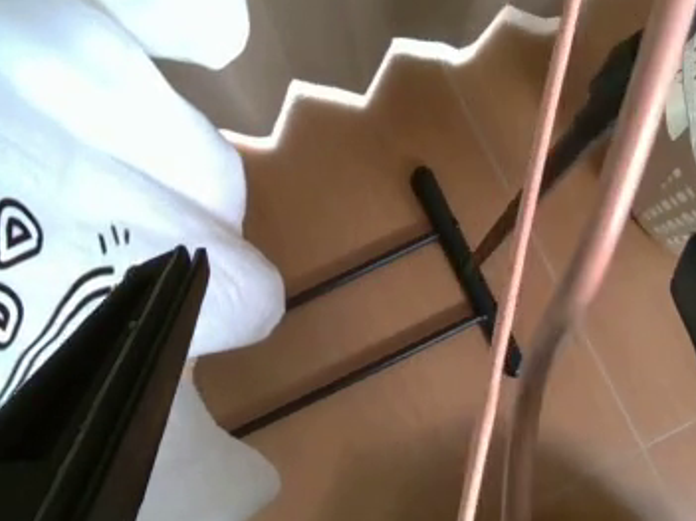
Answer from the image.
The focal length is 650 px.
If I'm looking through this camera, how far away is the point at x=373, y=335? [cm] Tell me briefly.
Approximately 113.0 cm.

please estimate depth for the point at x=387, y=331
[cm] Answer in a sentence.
It's roughly 112.8 cm from the lens.

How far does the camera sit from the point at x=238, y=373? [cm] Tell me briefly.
Roughly 113.8 cm.

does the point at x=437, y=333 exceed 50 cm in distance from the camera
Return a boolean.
True

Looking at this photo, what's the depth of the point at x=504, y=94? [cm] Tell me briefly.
118.3 cm or so.

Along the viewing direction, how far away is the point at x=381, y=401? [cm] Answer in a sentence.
It's roughly 111.0 cm from the lens.

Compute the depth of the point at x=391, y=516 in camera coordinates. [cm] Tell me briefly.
Looks like 107.0 cm.

